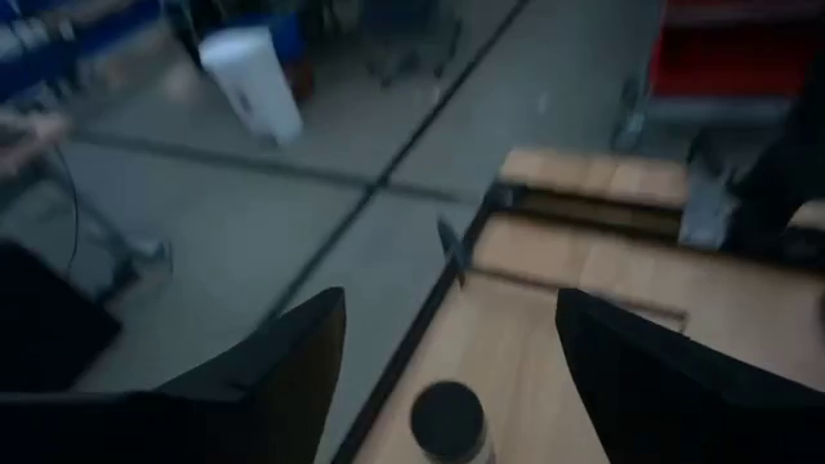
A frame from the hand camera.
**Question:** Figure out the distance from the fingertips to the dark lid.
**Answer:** about 159 millimetres

